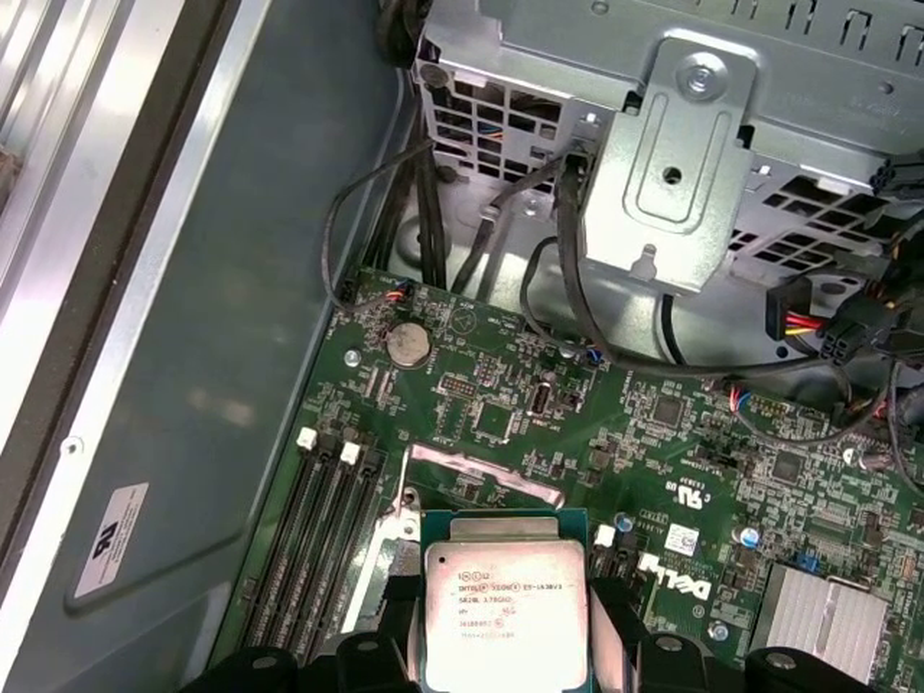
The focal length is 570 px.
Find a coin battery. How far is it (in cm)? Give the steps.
Position in the image: (410, 341)
Opposite edges: (407, 322), (407, 367)
Size in pixels = 367 - 322 = 45 px
Actual size ≈ 2.1 cm
Distance from the camera = focal length * actual size / size in pixels = 570 * 2.1 / 45 = 26.6 cm
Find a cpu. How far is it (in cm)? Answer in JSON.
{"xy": [501, 605], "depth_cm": 14.9}
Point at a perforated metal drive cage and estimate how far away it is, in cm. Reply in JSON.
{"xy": [680, 160], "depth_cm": 19.0}
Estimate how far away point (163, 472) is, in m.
0.172
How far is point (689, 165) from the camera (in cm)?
18.9
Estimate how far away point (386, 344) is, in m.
0.269
